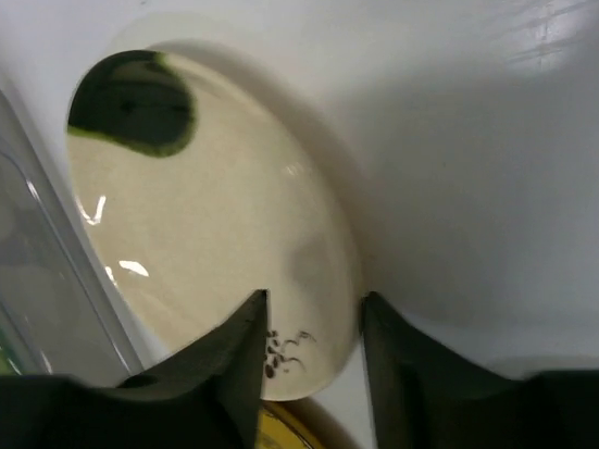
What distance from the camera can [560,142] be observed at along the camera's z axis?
0.10 metres

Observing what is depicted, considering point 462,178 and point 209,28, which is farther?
point 209,28

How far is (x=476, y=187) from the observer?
11.6cm

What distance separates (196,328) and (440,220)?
123 millimetres

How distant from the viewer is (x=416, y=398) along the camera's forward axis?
0.213ft

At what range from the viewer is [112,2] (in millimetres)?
166

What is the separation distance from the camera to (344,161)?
0.14m

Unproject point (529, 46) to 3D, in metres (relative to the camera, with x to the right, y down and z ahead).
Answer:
(0.053, -0.041, 0.096)

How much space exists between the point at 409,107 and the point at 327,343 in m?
0.09

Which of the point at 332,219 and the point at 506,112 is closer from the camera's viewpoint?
the point at 506,112

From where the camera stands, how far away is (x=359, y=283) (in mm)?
145

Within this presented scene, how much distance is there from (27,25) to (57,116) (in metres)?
0.04

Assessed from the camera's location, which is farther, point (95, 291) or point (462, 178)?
point (95, 291)

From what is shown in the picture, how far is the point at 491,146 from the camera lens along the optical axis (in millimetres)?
110

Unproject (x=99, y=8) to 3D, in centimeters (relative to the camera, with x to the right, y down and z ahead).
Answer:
(-7.7, -8.4, 17.1)

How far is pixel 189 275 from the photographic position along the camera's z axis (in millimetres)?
183

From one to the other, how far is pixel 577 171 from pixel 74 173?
7.50 inches

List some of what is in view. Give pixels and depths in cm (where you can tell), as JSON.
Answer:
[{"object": "bin wall", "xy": [22, 264]}, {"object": "cream plate", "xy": [207, 221], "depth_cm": 16.3}]
